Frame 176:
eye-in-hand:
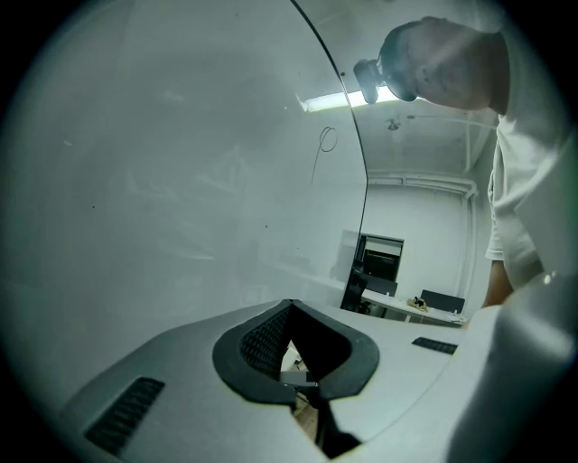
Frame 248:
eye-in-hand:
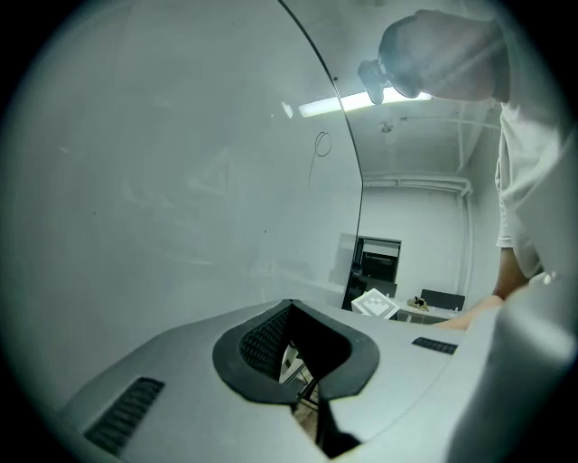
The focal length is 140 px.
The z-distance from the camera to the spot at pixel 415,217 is 204.6 cm.
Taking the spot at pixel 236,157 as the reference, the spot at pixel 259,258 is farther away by 4.1 cm.
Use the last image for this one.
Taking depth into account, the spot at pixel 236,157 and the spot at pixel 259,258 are 10.7 cm apart.
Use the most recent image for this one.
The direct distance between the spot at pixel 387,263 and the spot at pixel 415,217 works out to 104.0 cm.
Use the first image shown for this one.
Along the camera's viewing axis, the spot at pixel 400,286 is 190.3 cm out.
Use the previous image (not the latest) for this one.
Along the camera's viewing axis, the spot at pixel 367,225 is 256.2 cm out.
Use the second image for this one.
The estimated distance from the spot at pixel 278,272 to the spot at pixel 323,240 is 16.4 cm.
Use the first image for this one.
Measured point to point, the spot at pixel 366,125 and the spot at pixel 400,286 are 281.9 cm apart.
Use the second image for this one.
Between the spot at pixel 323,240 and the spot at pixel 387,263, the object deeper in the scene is the spot at pixel 387,263.
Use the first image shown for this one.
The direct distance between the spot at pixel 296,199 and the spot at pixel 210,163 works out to 12.4 cm.
